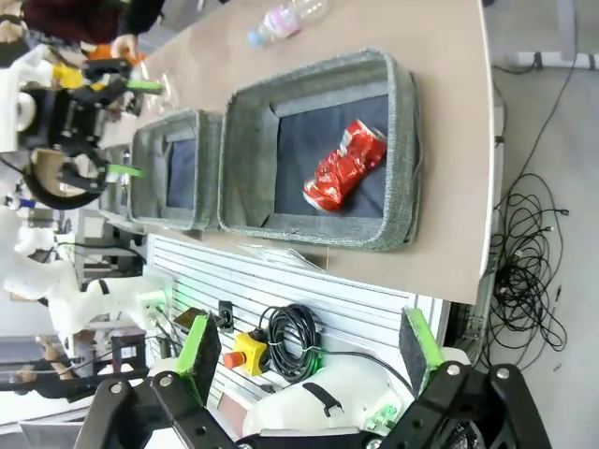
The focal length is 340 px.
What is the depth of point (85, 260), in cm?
207.2
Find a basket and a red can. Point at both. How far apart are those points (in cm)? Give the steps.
Basket: at (404, 140), depth ~ 34.8 cm
Red can: at (345, 167), depth ~ 41.6 cm
Gap across the image ~ 5.9 cm
Depth gap = 41.6 - 34.8 = 6.8 cm
Straight-line distance = sqrt(gap across the image**2 + depth gap**2) = sqrt(5.9**2 + 6.8**2) = 9.0 cm
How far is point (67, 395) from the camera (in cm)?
198.8
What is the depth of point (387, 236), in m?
0.347
